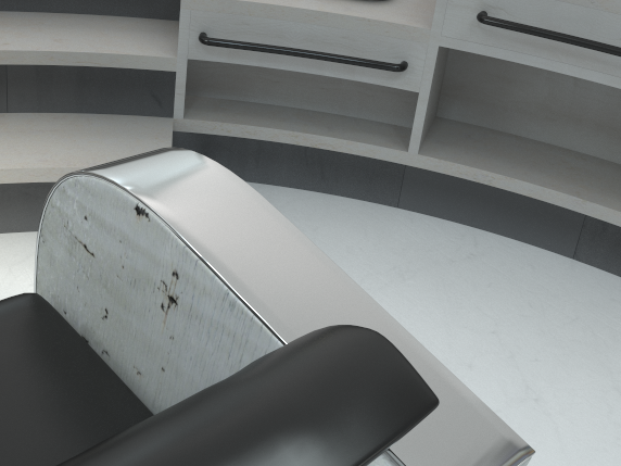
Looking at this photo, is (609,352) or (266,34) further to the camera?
(266,34)

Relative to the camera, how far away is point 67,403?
3.90ft

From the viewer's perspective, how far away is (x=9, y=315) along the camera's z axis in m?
1.28

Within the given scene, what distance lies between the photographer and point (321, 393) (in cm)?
79

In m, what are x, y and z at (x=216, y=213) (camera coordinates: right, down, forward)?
(-0.11, -0.02, 1.17)

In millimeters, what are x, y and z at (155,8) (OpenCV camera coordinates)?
(-461, -669, 2852)

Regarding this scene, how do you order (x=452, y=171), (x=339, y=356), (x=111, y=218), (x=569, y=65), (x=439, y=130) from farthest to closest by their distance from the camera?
(x=439, y=130) > (x=452, y=171) > (x=569, y=65) > (x=111, y=218) > (x=339, y=356)

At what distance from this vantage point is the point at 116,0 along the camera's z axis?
9.26ft

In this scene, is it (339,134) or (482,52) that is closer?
(482,52)

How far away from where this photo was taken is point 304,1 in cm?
258

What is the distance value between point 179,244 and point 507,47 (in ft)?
5.11

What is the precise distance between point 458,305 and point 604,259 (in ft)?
1.62

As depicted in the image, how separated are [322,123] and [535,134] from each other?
0.64 metres

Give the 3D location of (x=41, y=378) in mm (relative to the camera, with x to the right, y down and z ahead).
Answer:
(-340, 184, 1210)

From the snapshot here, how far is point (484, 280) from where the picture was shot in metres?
2.43

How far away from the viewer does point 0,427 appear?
3.71 feet

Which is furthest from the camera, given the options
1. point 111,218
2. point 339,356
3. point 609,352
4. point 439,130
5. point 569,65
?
point 439,130

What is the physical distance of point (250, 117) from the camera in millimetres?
2733

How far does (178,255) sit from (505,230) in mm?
1674

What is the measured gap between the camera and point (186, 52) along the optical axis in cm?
257

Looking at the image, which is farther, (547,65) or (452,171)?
(452,171)

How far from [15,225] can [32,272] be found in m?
0.19

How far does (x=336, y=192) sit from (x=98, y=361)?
1.56 meters
